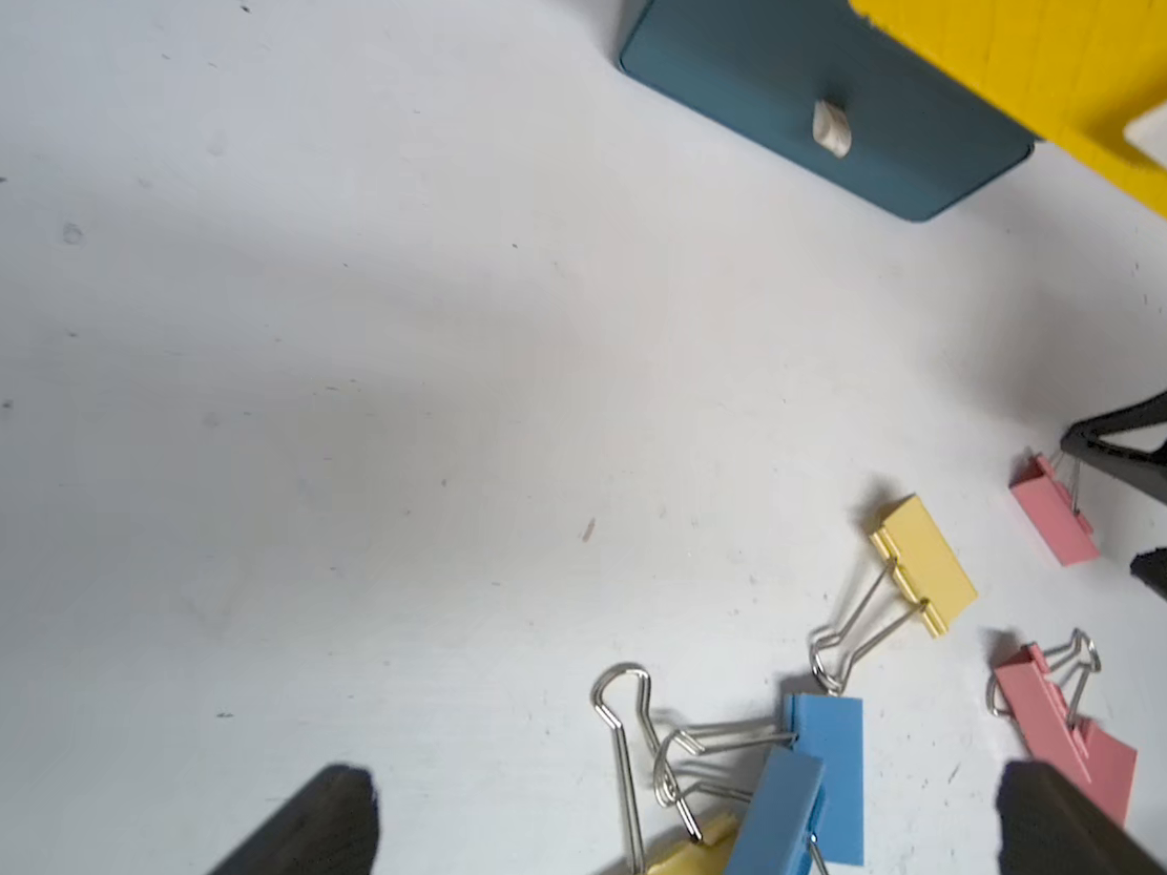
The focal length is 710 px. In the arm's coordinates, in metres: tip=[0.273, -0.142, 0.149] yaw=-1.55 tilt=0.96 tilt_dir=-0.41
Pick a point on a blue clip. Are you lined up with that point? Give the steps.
Blue clip: at (824, 721)
Going straight down, the gripper lands at: (443, 732)
Error right in the picture: about 0.132 m
Error up in the picture: about 0.000 m
Picture right, in the arm's axes = (cos(yaw), sin(yaw)) = (cos(-1.55), sin(-1.55)) = (0.021, -1.000)
Picture up, in the arm's axes = (-sin(yaw), cos(yaw)) = (1.000, 0.021)
Move = error right * picture right + error up * picture up = 0.132 * (0.021, -1.000) + 0.000 * (1.000, 0.021) = (0.003, -0.132) m
Goal = tip + move = (0.273, -0.142) + (0.003, -0.132) = (0.276, -0.274) m
Distance to move = sqrt(0.003^2 + (-0.132)^2) = 0.132 m
Lined up (within 0.02 m)? 0.132 >= 0.02, so no
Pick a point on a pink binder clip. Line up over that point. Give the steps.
Pink binder clip: at (1048, 501)
Going straight down, the gripper lands at: (443, 732)
Error right in the picture: about 0.292 m
Error up in the picture: about 0.094 m
Picture right, in the arm's axes = (cos(yaw), sin(yaw)) = (cos(-1.55), sin(-1.55)) = (0.021, -1.000)
Picture up, in the arm's axes = (-sin(yaw), cos(yaw)) = (1.000, 0.021)
Move = error right * picture right + error up * picture up = 0.292 * (0.021, -1.000) + 0.094 * (1.000, 0.021) = (0.100, -0.290) m
Goal = tip + move = (0.273, -0.142) + (0.100, -0.290) = (0.373, -0.432) m
Distance to move = sqrt(0.100^2 + (-0.290)^2) = 0.307 m
Already lined up (within 0.02 m)? 0.307 >= 0.02, so no
